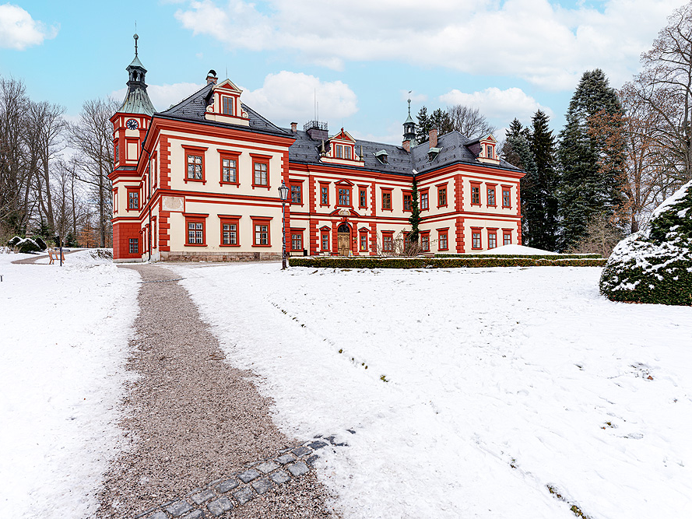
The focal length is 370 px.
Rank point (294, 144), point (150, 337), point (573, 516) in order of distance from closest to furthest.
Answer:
1. point (573, 516)
2. point (150, 337)
3. point (294, 144)

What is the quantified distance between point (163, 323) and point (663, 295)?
918 cm

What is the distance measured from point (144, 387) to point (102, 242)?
157 feet

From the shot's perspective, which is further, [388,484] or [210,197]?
[210,197]

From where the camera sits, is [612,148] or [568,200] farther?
[568,200]

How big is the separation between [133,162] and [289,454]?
36150 millimetres

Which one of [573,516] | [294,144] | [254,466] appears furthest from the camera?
[294,144]

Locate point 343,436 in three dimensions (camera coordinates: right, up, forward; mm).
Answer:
(-25, -1642, 3428)

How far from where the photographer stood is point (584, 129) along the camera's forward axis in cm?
3501

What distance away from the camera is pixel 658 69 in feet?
62.3

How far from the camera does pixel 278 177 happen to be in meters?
27.1

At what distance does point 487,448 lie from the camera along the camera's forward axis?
3.28m

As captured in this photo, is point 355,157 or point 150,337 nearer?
point 150,337

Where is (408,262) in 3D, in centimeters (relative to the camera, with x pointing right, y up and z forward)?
(245, -11, 1473)

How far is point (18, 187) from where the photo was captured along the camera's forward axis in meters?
37.7

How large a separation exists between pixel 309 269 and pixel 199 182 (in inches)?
549

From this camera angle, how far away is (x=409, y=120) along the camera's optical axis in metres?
41.5

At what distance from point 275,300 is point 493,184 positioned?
30328 millimetres

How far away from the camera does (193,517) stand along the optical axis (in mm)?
2389

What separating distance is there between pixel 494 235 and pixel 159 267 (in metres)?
28.2

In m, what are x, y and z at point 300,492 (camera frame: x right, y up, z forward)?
(-0.33, -1.69, 2.68)

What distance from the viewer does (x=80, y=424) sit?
3552 mm

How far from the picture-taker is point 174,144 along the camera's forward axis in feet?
76.8
